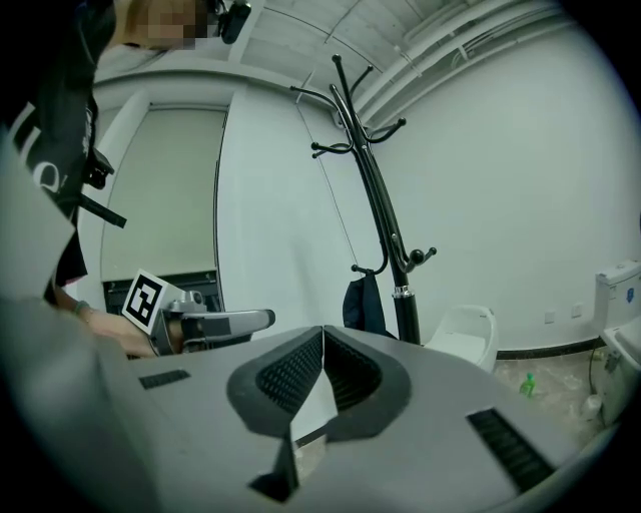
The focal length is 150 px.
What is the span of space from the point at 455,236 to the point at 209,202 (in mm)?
1872

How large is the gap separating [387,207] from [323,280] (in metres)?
0.65

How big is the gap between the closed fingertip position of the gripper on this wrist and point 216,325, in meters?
0.12

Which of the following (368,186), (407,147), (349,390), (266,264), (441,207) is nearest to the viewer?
(349,390)

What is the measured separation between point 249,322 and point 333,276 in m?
0.81

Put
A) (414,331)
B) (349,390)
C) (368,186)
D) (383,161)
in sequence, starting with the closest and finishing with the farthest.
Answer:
1. (349,390)
2. (414,331)
3. (368,186)
4. (383,161)

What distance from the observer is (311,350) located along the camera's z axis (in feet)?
0.29

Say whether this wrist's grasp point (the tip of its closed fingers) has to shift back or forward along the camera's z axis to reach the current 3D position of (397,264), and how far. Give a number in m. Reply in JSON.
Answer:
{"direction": "forward", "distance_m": 0.208}

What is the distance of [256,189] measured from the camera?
802 mm

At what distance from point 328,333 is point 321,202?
3.340 feet

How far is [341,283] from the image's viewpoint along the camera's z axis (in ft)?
3.19

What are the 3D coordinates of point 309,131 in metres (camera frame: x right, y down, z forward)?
(-0.100, -1.112, 1.154)

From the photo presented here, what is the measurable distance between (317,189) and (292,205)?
261 millimetres

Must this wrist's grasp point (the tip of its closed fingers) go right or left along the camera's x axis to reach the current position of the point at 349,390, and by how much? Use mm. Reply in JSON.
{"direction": "right", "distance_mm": 24}

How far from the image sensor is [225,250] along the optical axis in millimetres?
657

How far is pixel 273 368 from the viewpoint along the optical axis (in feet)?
0.19

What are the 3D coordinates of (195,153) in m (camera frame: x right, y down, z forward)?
(-0.930, -0.746, 0.807)

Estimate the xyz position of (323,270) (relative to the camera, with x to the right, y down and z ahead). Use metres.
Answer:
(0.012, 0.098, 0.923)

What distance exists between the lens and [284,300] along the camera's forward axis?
0.76 m

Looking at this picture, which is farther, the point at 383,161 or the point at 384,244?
the point at 383,161

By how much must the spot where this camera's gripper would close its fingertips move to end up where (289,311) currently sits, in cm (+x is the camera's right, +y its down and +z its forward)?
(-15.7, 24.8, 65.5)

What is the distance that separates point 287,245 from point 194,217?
0.63 m

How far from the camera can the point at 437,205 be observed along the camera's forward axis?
1.13 meters

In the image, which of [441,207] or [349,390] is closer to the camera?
[349,390]

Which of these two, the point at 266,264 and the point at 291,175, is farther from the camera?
the point at 291,175

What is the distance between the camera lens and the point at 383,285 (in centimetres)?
119.3

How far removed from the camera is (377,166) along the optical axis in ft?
1.16
